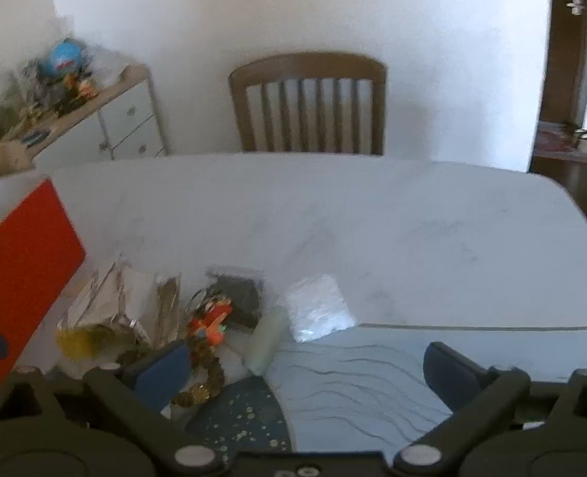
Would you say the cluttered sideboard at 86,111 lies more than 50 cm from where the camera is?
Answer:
Yes
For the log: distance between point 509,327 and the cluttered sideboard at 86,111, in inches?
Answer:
Roughly 41.3 in.
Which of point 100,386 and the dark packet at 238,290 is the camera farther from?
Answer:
Probably the dark packet at 238,290.
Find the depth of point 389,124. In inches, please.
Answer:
About 45.3 in.
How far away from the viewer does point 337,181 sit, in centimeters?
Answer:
Close to 46.6 cm.
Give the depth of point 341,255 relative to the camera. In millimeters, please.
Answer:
That's 360 mm.
